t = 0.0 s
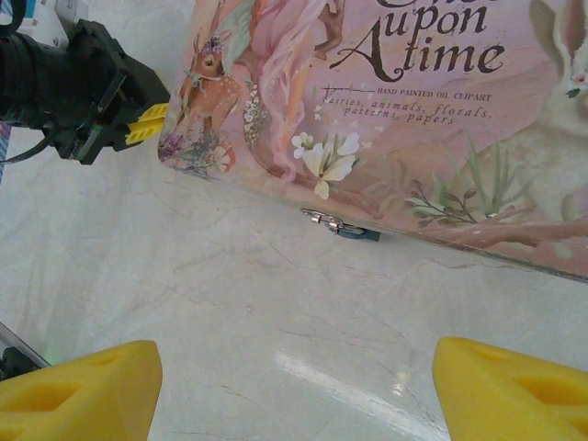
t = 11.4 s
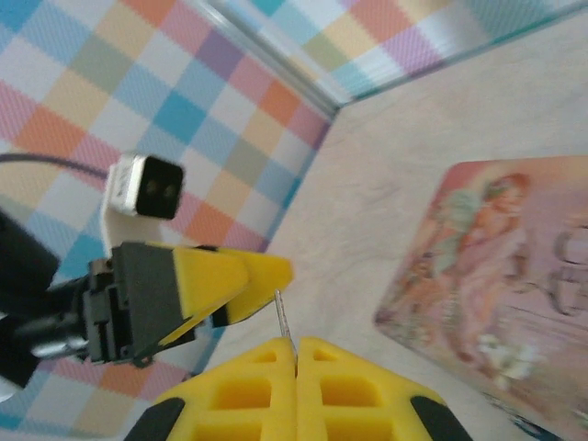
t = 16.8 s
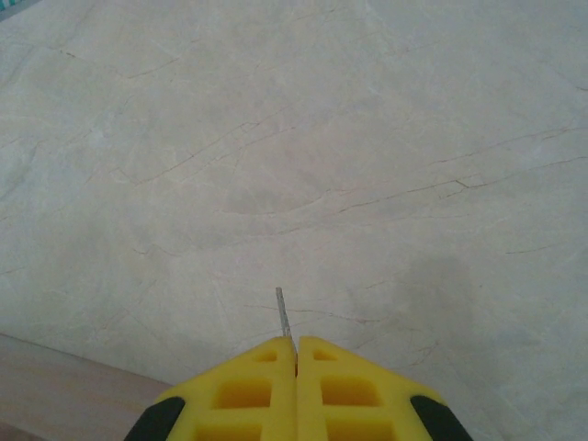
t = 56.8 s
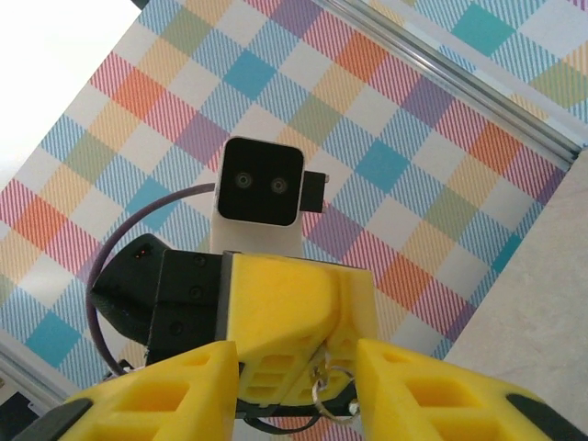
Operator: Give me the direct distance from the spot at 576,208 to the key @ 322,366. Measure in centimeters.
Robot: 67.8 centimetres
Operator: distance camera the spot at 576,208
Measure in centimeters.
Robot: 59.3 centimetres
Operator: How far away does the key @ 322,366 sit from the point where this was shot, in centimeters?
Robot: 10.5 centimetres
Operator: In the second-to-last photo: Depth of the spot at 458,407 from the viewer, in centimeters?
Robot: 13.2 centimetres
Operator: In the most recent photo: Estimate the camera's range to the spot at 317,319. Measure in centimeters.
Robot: 9.4 centimetres
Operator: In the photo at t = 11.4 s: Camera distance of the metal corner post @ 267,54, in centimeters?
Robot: 83.7 centimetres
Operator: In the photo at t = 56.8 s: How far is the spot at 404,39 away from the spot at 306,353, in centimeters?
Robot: 82.3 centimetres
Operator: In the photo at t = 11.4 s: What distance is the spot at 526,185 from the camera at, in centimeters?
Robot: 27.7 centimetres
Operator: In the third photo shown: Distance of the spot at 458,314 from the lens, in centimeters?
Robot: 13.7 centimetres
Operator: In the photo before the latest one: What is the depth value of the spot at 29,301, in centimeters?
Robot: 21.8 centimetres
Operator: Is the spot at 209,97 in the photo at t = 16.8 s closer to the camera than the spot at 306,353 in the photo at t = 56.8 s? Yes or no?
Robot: no
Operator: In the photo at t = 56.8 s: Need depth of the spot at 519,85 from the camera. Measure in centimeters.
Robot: 69.6 centimetres
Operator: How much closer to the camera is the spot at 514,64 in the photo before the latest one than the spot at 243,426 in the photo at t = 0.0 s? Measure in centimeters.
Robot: 13.6 centimetres
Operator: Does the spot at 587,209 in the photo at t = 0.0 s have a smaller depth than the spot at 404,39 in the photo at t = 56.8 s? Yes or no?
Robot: yes
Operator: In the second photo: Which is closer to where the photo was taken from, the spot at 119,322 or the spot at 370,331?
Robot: the spot at 119,322
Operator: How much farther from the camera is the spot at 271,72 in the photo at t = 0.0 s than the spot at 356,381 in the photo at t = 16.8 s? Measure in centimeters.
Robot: 11.9 centimetres
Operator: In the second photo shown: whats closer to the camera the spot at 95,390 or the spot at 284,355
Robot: the spot at 284,355
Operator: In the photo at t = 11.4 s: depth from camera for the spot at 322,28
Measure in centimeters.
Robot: 70.8 centimetres
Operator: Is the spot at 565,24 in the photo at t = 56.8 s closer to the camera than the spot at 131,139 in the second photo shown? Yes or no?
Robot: yes
